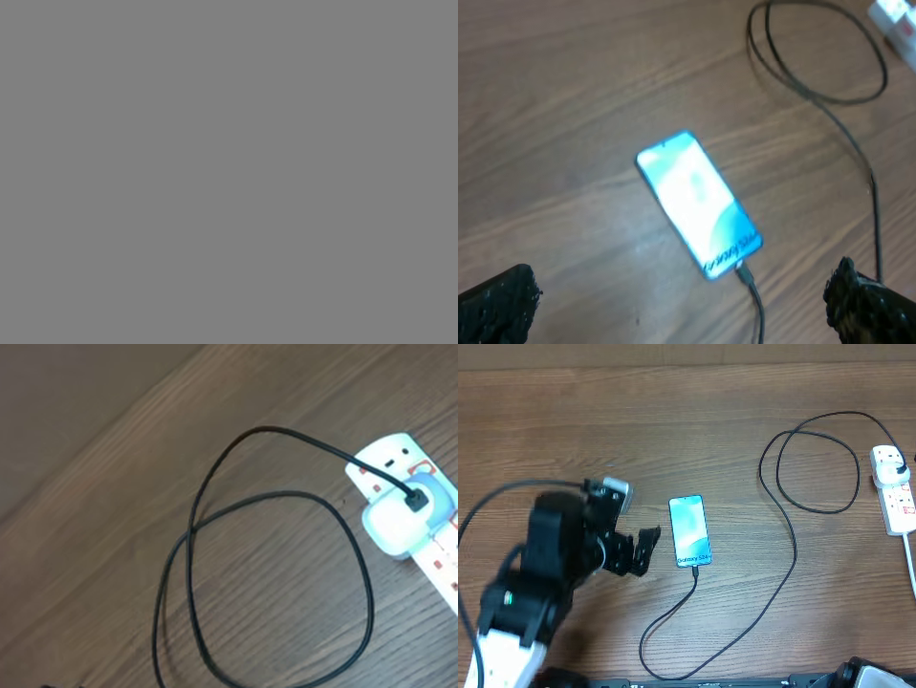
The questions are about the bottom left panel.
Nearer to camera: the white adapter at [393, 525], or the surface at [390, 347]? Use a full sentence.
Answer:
Weighing the white adapter at [393, 525] against the surface at [390, 347] for camera distance, the nearer is the white adapter at [393, 525].
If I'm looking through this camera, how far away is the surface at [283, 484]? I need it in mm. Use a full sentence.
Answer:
From the lens, the surface at [283, 484] is about 468 mm away.
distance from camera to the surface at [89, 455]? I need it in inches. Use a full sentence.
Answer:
The surface at [89, 455] appears at a camera distance of 24.2 in.
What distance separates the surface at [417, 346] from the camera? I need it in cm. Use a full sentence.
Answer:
The surface at [417, 346] appears at a camera distance of 43.6 cm.
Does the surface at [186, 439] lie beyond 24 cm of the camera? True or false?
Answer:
True
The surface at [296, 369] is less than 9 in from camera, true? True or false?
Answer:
False
